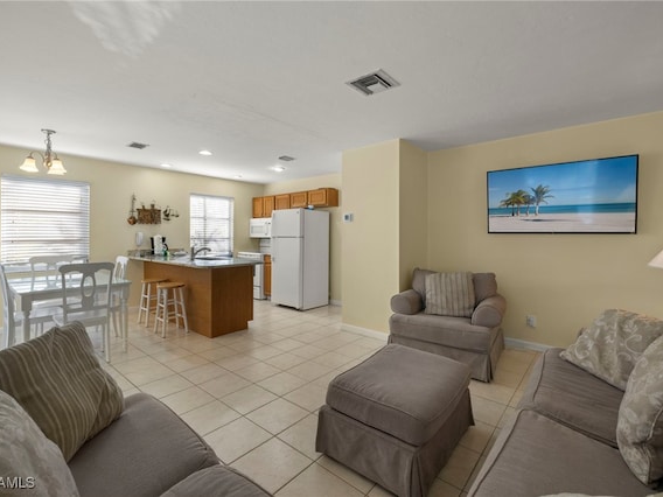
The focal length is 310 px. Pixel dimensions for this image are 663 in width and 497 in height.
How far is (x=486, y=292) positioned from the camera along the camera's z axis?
344 cm

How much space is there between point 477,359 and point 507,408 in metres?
0.52

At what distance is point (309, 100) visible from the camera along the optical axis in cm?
276

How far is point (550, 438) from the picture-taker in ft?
4.34

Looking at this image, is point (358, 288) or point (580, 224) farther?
point (358, 288)

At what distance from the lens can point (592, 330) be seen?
2.08 metres

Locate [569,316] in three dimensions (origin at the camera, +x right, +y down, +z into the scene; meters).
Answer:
(2.60, 0.75, 3.47)

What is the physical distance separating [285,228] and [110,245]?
9.37 ft

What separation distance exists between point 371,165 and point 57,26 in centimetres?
312

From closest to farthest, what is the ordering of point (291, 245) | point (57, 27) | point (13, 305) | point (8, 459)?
point (8, 459)
point (57, 27)
point (13, 305)
point (291, 245)

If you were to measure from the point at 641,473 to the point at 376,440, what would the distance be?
1039 mm

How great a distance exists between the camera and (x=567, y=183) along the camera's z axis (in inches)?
133

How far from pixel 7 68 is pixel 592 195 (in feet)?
17.0

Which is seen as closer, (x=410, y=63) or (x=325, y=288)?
(x=410, y=63)

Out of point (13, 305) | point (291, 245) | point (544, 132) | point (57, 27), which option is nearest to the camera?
point (57, 27)

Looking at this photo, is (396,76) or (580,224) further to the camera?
(580,224)

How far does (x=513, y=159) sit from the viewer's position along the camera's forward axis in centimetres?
378

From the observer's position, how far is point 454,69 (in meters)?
2.26

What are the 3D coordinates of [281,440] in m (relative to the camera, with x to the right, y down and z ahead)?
(-0.33, 1.25, 2.03)

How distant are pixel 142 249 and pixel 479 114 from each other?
17.9ft

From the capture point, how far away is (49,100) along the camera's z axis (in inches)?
109

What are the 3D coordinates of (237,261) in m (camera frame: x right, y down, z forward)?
(-1.31, 0.19, 4.33)

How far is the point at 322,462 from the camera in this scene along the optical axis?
72.5 inches
